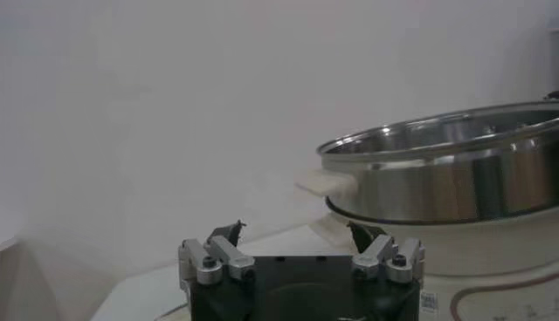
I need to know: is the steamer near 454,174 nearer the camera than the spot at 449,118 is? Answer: yes
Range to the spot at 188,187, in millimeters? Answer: About 665 millimeters from the camera.
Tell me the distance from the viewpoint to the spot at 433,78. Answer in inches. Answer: 29.8 inches or so.
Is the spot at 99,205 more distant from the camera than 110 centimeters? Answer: no
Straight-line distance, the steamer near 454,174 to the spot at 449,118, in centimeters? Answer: ~25.8 centimeters
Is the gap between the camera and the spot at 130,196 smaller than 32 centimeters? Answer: no
